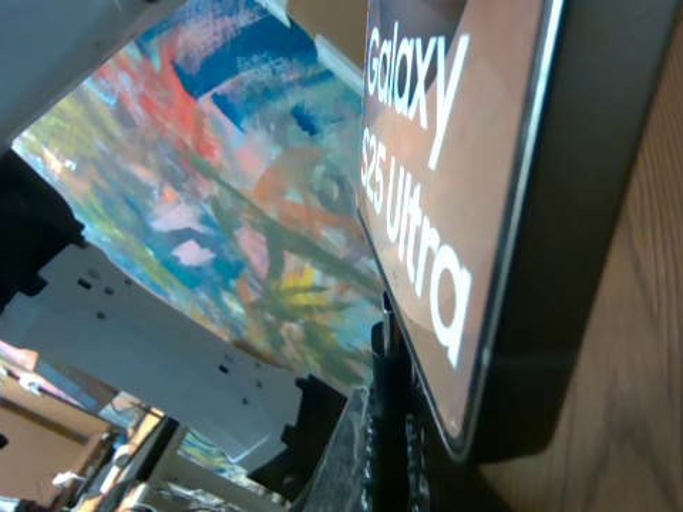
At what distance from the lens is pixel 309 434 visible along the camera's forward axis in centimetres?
34.5

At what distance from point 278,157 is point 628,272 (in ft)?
2.39

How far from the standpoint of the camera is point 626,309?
0.35m

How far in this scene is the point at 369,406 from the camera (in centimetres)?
8.6

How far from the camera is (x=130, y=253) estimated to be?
57.57 inches

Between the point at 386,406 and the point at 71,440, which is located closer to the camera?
the point at 386,406

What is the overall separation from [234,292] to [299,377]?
1100 mm

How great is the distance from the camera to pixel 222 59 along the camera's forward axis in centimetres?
83.2

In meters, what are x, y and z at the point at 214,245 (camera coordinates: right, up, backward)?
(-0.341, 0.029, -1.281)

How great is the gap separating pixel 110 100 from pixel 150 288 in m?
0.73

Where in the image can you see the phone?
[500,169]

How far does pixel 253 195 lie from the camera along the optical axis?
1073 mm

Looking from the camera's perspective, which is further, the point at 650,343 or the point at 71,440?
the point at 71,440

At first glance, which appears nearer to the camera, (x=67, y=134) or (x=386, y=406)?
(x=386, y=406)

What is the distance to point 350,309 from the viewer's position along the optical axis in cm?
128.3

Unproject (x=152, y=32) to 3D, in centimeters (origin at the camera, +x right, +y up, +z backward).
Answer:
(-33.3, 39.9, -84.3)

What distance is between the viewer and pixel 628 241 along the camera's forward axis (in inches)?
15.45

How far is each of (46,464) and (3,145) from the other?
4120 mm
